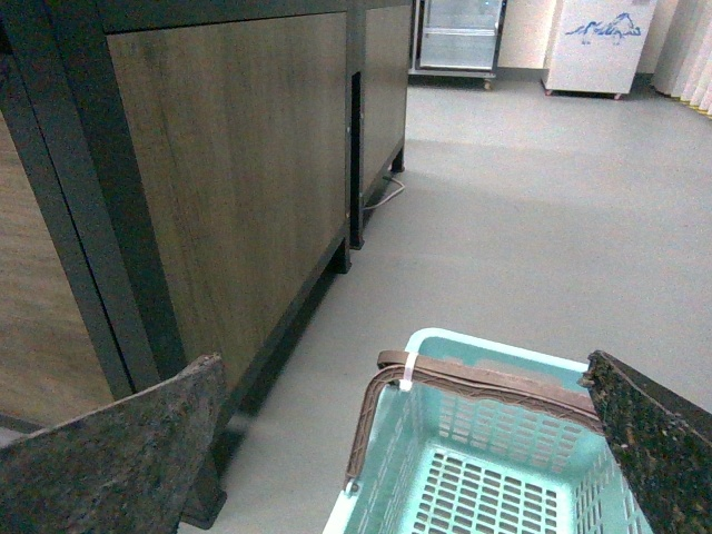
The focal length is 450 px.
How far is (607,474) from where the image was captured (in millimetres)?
513

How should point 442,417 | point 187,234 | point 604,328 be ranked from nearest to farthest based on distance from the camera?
point 187,234 → point 442,417 → point 604,328

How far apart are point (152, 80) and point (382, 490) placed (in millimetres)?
468

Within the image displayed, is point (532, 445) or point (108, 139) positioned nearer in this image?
point (108, 139)

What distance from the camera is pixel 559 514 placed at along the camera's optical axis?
0.578 metres

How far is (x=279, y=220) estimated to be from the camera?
676mm

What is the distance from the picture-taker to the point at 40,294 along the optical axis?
1.378 feet

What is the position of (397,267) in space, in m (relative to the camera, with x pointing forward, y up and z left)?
(1.102, 0.014, -0.104)

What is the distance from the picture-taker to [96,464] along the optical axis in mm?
66

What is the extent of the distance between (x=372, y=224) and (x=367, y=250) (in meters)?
0.161

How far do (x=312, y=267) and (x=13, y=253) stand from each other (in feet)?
1.718

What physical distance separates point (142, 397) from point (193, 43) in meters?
0.419

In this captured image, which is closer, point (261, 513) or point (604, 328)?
point (261, 513)

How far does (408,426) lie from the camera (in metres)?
0.578

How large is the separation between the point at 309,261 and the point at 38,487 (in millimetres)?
800

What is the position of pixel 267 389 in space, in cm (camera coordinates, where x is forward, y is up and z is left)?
(77.0, -20.2, 15.3)

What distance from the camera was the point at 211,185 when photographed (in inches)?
18.56

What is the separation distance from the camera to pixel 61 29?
27.3 cm

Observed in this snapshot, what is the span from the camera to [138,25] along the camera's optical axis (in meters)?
0.340

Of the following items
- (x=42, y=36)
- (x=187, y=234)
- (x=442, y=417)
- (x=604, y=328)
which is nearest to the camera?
(x=42, y=36)

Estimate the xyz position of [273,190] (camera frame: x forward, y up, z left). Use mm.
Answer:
(635, 118, 118)

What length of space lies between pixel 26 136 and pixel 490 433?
2.013 feet

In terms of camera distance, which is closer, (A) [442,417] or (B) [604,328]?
(A) [442,417]
